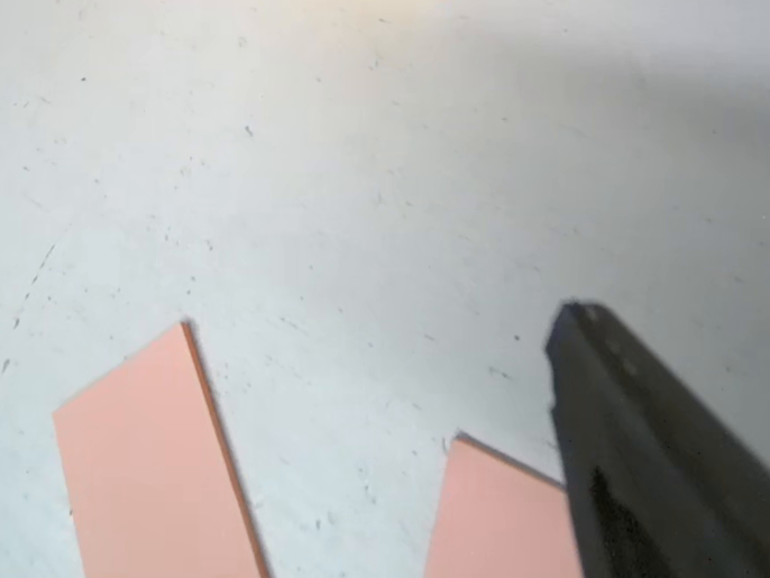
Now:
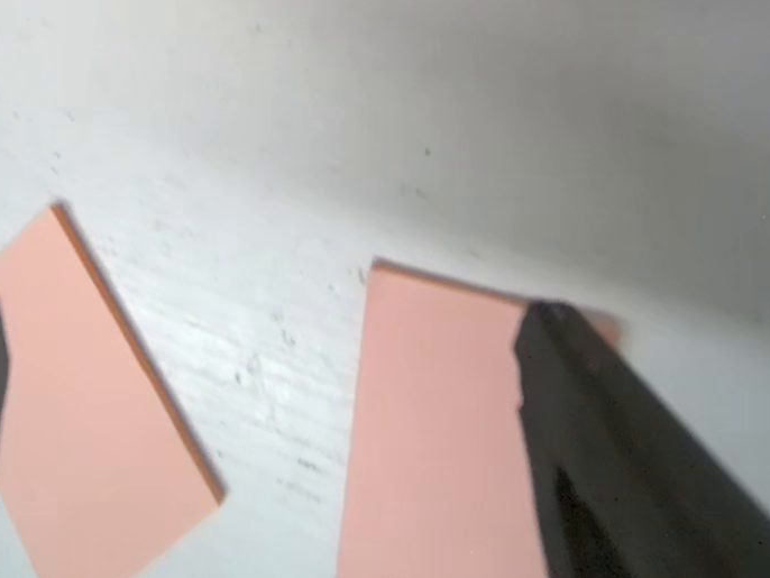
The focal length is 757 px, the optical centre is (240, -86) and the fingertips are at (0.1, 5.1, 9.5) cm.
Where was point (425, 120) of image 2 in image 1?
[517, 309]
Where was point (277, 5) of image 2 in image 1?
[398, 182]
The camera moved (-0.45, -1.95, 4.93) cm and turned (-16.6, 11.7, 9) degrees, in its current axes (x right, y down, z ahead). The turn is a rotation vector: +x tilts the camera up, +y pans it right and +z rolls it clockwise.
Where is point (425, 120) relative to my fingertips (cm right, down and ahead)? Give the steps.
Same point in image 1: (517, 309)
Lens distortion: small, but non-square pixels can throw off triangulation
Estimated depth ~ 17.1 cm
Right of the camera ~ 4.2 cm
Down from the camera ~ 4.4 cm
From the fingertips = (right, down, depth) - fingertips = (4.2, 4.4, 17.1) - (0.1, 5.1, 9.5) = (4.1, -0.7, 7.6) cm
Between the fingers? no
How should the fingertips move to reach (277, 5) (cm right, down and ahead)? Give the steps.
Same point in image 1: (398, 182)
Lens distortion: small, but non-square pixels can throw off triangulation
Estimated depth ~ 18.6 cm
Right of the camera = (x - centre x) * depth / focal length = (277 - 240) * 18.6 / 757 = 0.9 cm
Down from the camera = (y - centre y) * depth / focal length = (5 - (-86)) * 18.6 / 757 = 2.2 cm
From the fingertips = (right, down, depth) - fingertips = (0.9, 2.2, 18.6) - (0.1, 5.1, 9.5) = (0.8, -2.9, 9.1) cm
Between the fingers? no
